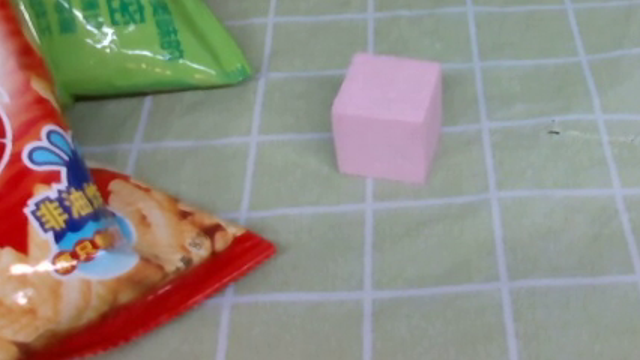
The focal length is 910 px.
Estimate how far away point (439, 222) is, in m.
0.354
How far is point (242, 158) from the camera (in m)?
0.380
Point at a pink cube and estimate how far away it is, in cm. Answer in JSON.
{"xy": [389, 117], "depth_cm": 34.7}
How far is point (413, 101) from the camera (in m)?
0.354
